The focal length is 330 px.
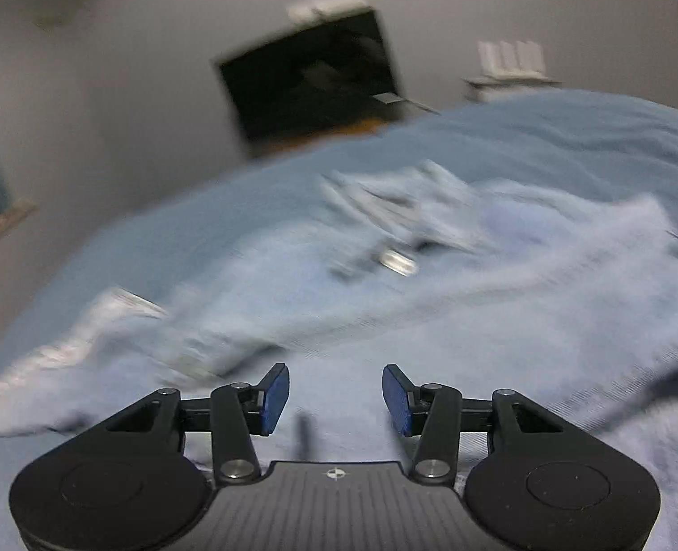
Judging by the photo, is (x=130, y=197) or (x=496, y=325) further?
(x=130, y=197)

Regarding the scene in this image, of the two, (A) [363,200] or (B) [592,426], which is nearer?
(B) [592,426]

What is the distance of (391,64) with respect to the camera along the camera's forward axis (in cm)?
136.6

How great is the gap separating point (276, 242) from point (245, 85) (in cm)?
145.7

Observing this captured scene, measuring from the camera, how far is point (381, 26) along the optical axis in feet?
4.151

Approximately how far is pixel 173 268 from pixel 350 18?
1.483 meters

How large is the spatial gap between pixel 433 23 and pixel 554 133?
50.23 inches

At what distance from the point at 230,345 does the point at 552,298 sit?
263 mm

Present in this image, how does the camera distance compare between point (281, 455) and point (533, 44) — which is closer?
point (281, 455)

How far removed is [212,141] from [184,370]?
1818 millimetres

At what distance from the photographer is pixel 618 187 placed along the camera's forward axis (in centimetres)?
31.1

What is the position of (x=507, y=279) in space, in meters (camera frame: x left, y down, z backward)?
(-0.142, 0.002, -0.256)

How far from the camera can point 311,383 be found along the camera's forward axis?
9.28 inches

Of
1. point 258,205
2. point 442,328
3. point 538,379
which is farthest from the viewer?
point 258,205

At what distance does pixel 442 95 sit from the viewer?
147.4cm

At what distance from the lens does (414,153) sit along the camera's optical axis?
54.1 centimetres

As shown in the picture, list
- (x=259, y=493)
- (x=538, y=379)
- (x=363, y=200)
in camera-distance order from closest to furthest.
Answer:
(x=259, y=493) → (x=538, y=379) → (x=363, y=200)

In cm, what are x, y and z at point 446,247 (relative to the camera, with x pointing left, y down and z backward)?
(-10.6, -2.9, -31.7)

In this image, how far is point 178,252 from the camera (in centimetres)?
48.9

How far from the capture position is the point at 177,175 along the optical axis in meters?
1.856

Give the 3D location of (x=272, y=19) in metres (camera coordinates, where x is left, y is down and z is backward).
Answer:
(0.346, -1.350, -1.342)

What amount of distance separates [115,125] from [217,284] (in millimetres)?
2160

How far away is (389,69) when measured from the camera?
1383 millimetres
